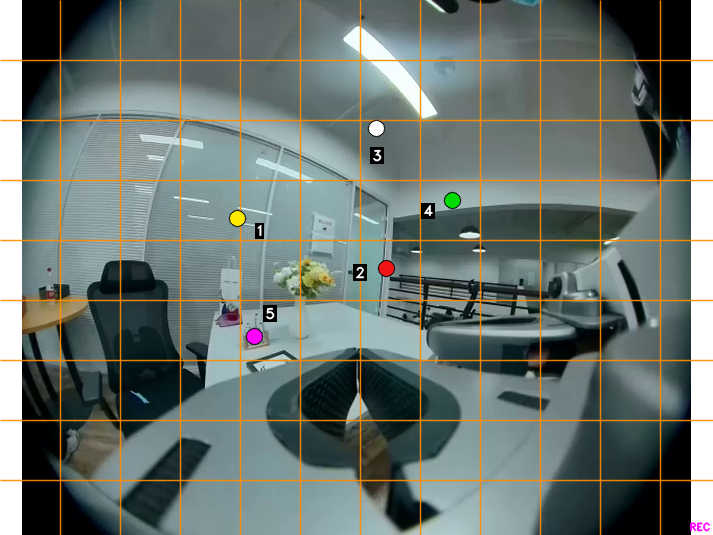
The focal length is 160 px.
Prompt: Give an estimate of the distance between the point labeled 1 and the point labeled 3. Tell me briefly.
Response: Close to 2.79 meters.

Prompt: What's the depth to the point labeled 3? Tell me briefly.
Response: Roughly 2.29 meters.

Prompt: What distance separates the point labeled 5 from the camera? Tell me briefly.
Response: 0.53 meters.

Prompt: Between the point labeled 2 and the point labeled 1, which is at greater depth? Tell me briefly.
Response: The point labeled 2 is more distant.

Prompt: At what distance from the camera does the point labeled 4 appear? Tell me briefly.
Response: That's 2.07 meters.

